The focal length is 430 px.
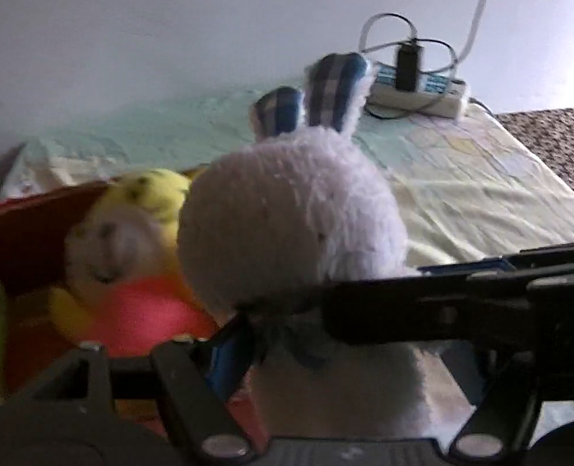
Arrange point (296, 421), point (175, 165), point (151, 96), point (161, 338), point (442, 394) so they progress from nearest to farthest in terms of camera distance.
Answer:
point (296, 421) → point (161, 338) → point (442, 394) → point (175, 165) → point (151, 96)

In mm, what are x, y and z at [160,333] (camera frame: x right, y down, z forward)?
(-69, 54, 222)

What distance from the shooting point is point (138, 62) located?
0.63 m

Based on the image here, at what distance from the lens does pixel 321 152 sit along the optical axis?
11.7cm

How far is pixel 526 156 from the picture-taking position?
527 mm

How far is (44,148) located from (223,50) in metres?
0.34

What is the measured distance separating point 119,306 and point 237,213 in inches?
5.85

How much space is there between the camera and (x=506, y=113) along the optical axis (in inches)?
34.49

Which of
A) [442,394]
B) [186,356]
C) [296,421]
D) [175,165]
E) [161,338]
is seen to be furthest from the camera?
[175,165]

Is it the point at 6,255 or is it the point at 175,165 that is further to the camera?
the point at 175,165

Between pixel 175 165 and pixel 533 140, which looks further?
pixel 533 140

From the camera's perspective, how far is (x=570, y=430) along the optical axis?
55mm

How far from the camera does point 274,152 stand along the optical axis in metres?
0.12

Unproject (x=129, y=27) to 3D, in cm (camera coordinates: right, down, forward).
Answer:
(-25.7, -31.2, 59.0)

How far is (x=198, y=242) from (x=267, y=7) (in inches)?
24.20

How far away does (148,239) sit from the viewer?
0.24m

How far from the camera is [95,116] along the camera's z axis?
0.67m

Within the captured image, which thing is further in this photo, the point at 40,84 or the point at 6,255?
the point at 40,84

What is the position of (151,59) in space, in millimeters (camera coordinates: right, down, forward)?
(-226, -273, 635)

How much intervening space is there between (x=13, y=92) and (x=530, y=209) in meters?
0.79

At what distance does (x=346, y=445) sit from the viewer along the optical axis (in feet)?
0.20

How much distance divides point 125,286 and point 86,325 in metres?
0.04

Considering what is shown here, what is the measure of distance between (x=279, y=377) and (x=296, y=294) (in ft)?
0.09
